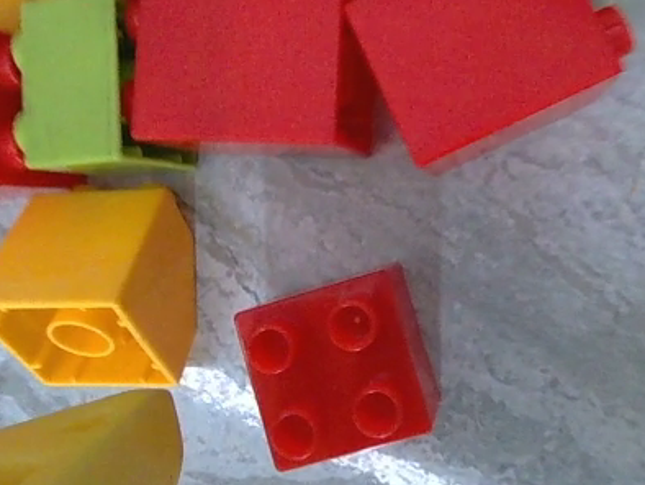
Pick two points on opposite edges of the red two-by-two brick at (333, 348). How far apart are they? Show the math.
Real size ≈ 3.0 cm
Edges: (317, 289), (363, 449)
Size in pixels = √((363 - 317)² + (449 - 289)²) = 166 px
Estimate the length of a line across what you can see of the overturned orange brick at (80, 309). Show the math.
Real size ≈ 4.2 cm
Edges: (80, 190), (80, 385)
Size in pixels = 385 - 190 = 195 px
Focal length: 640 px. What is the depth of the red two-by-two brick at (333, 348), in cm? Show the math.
Distance = focal length × real size / size in pixels = 640 × 3.0 / 166 = 11.6 cm
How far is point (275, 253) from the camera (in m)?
0.14
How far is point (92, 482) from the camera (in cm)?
7.1
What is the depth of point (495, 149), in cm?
13.8
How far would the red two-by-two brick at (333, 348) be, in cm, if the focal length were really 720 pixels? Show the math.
Distance = focal length × real size / size in pixels = 720 × 3.0 / 166 = 13.0 cm
